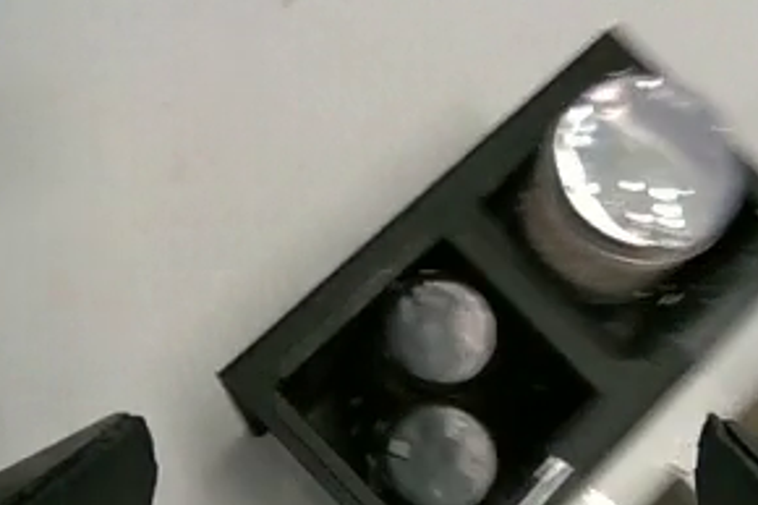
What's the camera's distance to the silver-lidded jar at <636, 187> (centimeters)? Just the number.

30.7

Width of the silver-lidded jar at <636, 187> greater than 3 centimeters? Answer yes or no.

yes

